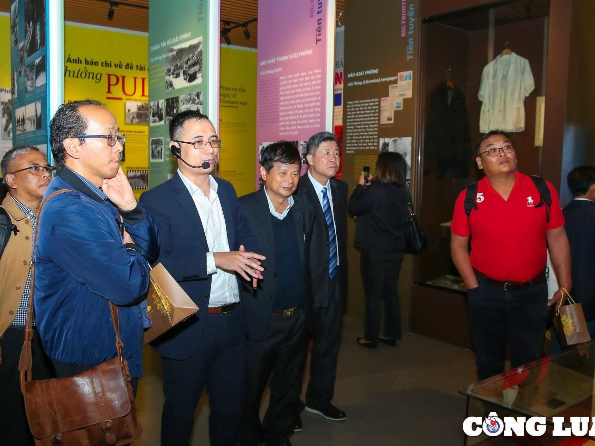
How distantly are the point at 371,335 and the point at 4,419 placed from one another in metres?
3.37

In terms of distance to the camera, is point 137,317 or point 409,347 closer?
point 137,317

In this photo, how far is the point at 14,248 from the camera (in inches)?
97.3

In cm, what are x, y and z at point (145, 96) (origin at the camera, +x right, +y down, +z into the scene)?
(-255, -212, 840)

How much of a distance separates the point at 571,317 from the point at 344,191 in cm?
185

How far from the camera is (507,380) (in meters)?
1.75

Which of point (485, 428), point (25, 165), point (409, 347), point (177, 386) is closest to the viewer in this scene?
point (485, 428)

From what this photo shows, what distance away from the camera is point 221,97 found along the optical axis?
9.64 meters

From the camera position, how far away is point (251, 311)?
2.66 meters

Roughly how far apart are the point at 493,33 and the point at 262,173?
12.4ft

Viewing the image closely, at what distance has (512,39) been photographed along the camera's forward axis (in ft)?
17.3

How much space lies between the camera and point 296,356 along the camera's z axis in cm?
292

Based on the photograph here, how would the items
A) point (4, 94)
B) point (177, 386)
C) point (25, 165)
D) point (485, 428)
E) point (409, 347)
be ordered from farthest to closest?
point (4, 94)
point (409, 347)
point (25, 165)
point (177, 386)
point (485, 428)

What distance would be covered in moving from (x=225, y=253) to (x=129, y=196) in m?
0.51

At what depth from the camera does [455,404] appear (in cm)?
376

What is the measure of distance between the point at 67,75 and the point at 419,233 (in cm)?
606

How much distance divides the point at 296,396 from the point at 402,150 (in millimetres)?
3215

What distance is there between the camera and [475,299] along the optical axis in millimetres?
3240

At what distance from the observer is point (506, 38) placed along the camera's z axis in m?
5.28

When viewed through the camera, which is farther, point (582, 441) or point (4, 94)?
point (4, 94)

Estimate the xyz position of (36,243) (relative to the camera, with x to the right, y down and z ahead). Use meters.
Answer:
(-0.85, 0.07, 1.62)

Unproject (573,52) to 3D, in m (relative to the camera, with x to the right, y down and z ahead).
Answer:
(2.29, -1.42, 4.23)

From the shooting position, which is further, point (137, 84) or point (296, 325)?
point (137, 84)
